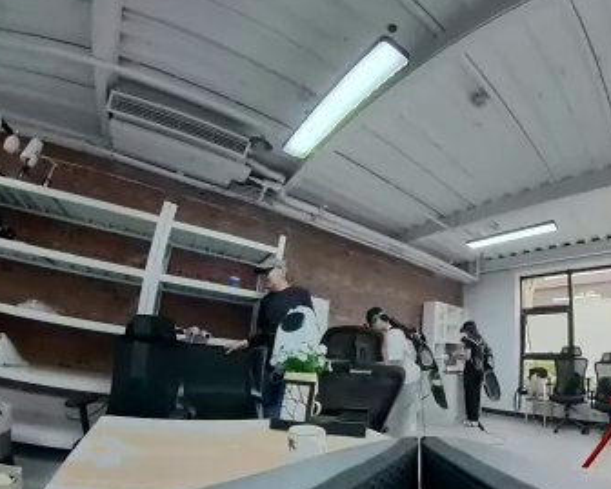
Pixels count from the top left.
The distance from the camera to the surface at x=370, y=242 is 360.3 centimetres.
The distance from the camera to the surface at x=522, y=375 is 308.3 centimetres.
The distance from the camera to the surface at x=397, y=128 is 219.9 centimetres.
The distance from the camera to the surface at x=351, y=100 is 167.2 centimetres.
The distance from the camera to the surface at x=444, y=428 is 267.1 centimetres.
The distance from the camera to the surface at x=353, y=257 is 364.0 centimetres.
